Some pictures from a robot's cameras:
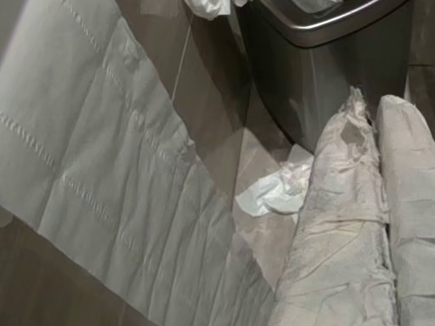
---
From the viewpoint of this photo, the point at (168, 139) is 31 cm away.
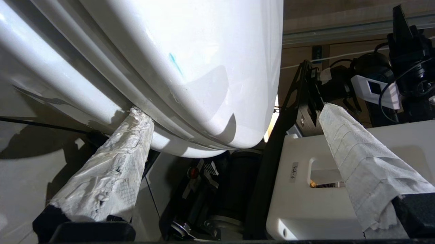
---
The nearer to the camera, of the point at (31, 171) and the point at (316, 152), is the point at (316, 152).
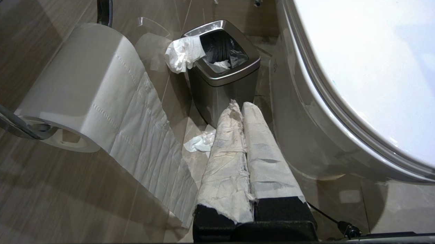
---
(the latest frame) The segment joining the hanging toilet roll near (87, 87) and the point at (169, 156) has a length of 21 cm.
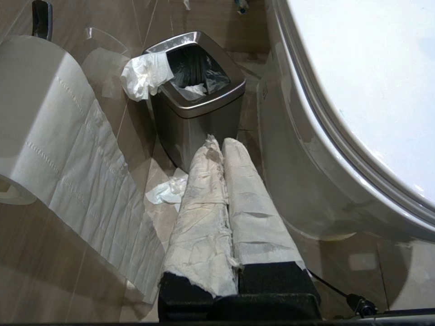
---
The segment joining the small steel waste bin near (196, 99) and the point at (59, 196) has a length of 45 cm.
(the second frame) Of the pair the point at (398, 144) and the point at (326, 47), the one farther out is the point at (326, 47).
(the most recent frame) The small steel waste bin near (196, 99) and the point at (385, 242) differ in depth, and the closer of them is the small steel waste bin near (196, 99).
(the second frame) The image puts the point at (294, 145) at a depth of 40 cm.
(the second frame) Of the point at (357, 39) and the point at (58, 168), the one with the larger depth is the point at (357, 39).
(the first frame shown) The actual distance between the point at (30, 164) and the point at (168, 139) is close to 11 cm.
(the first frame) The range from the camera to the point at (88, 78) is 23 cm.
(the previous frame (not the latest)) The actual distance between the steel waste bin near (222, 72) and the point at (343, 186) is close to 53 cm.
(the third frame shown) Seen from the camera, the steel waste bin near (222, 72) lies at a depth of 61 cm.
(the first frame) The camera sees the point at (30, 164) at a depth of 20 cm.
